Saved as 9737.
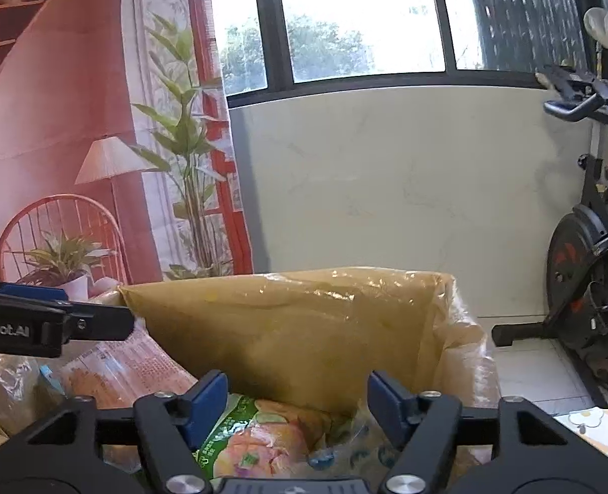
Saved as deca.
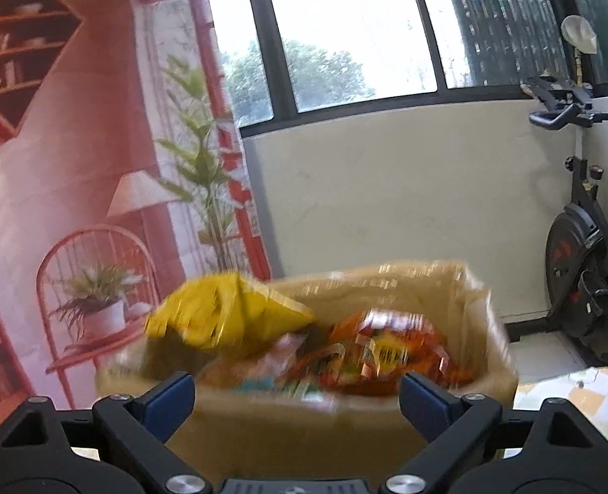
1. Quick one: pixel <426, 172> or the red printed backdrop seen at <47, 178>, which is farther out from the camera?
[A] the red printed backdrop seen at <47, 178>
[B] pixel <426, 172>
[B] pixel <426, 172>
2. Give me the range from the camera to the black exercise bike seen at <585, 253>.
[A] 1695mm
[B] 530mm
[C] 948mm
[C] 948mm
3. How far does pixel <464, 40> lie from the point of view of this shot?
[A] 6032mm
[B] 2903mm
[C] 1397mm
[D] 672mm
[C] 1397mm
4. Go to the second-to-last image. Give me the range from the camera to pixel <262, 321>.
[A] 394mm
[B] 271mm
[B] 271mm
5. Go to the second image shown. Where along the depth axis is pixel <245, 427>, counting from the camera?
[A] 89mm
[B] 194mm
[B] 194mm
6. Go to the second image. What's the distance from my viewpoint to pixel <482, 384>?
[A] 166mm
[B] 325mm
[A] 166mm
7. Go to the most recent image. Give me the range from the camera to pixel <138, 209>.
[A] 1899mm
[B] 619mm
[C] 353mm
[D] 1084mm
[D] 1084mm
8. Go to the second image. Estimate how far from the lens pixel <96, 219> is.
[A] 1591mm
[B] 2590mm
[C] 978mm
[C] 978mm
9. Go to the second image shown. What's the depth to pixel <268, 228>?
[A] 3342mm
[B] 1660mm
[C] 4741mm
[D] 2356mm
[B] 1660mm
